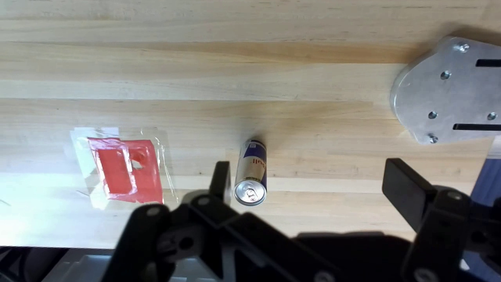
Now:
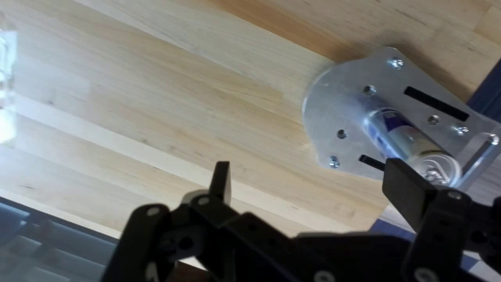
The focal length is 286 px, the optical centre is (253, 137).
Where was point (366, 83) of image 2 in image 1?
[441, 71]
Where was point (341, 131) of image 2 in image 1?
[431, 113]
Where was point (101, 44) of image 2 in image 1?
[226, 120]
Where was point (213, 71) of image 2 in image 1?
[313, 107]
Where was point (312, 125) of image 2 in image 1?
[406, 117]
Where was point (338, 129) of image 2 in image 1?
[428, 112]
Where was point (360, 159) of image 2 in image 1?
[453, 128]
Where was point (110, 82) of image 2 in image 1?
[238, 143]
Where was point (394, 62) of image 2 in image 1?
[461, 47]
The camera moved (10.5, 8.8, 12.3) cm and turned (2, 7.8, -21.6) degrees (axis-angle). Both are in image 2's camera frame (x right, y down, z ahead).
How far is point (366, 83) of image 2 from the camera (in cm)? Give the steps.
Match in image 1: (441, 71)
Lens distortion: small
With the camera's turn undone = (441, 71) rotated by (-2, -7.8, 21.6) degrees = (398, 147)
Parallax in y = 147 - 83 = 64 px
Pixels from centre = 147 - 137 = 10 px
Depth = (focal length * move down - pixels from centre * move ahead) / parallax = (286 * 8.8 - 10 * 12.3) / 64 = (2516.8 - 123) / 64 = 2393.8 / 64 = 37.4 cm
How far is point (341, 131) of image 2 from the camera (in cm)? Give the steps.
Match in image 1: (431, 113)
Lens distortion: small
With the camera's turn undone = (431, 113) rotated by (-2, -7.8, 21.6) degrees = (377, 180)
Parallax in y = 180 - 131 = 49 px
Pixels from centre = 180 - 137 = 43 px
Depth = (focal length * move down - pixels from centre * move ahead) / parallax = (286 * 8.8 - 43 * 12.3) / 49 = (2516.8 - 528.9) / 49 = 1987.9 / 49 = 40.6 cm
